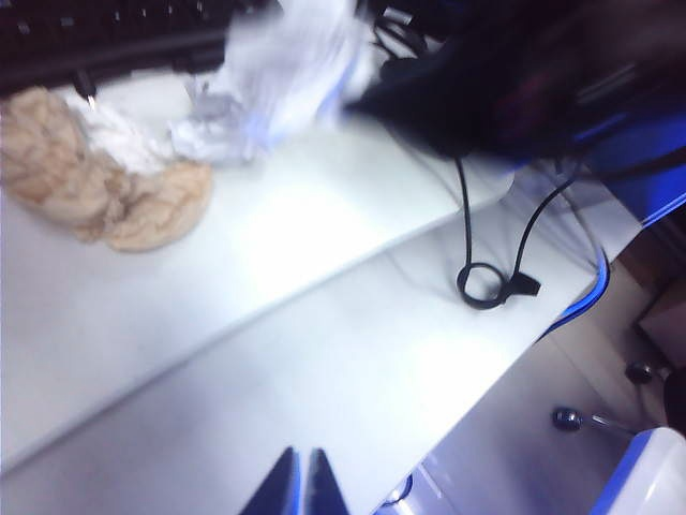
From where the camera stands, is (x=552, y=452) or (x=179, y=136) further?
(x=552, y=452)

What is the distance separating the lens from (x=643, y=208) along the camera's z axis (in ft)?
1.91

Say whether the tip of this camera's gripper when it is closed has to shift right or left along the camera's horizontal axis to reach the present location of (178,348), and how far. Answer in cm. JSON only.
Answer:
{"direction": "left", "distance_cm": 8.3}

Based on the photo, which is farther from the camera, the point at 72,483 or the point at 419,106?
the point at 72,483

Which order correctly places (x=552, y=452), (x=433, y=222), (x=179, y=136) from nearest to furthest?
1. (x=179, y=136)
2. (x=433, y=222)
3. (x=552, y=452)

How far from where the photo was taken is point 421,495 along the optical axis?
1103 millimetres

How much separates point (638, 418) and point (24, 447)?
5.361ft

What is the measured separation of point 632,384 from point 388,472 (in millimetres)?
1477

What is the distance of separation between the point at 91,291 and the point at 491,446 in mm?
1175

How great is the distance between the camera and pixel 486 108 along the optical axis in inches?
7.73

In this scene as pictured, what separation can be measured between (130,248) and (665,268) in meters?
1.83

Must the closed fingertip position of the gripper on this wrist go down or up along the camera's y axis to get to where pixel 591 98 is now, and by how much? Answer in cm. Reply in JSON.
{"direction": "up", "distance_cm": 9.4}

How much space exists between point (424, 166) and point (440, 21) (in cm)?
18.9

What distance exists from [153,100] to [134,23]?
5.4 centimetres

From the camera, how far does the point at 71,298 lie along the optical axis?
25.1 centimetres

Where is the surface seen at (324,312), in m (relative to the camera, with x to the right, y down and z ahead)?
(-0.021, 0.040, 0.360)

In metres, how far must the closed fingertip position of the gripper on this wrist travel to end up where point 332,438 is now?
0.24

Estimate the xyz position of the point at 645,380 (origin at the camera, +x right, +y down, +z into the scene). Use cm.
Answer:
(89.1, 36.9, 148.4)

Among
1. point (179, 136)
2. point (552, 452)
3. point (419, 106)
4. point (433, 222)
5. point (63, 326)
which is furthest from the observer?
point (552, 452)

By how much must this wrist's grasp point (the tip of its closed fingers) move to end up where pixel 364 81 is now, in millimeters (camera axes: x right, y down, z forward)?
(15, -115, 117)

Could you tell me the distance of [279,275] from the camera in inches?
11.96

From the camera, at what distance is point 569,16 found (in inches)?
6.50

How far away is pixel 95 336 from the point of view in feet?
0.81

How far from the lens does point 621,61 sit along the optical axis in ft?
0.55

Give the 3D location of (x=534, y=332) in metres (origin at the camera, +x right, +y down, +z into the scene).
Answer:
(0.163, 0.066, 0.438)

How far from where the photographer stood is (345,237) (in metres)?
0.34

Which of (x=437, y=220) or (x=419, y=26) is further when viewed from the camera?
(x=419, y=26)
